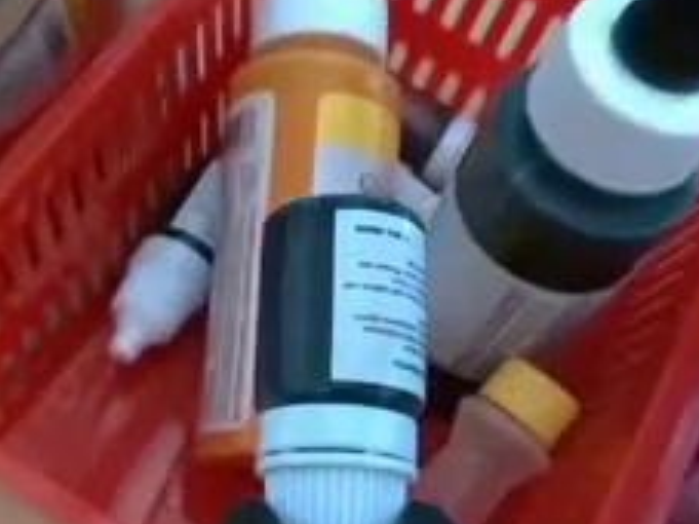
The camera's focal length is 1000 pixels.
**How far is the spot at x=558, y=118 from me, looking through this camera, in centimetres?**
14.8 cm.

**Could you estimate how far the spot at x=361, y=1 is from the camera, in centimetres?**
20.2 cm.

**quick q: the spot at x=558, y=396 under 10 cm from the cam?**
No.

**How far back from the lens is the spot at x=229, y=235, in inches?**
7.6 in.

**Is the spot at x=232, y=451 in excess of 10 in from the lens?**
No.

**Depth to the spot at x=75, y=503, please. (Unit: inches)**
5.5 in.

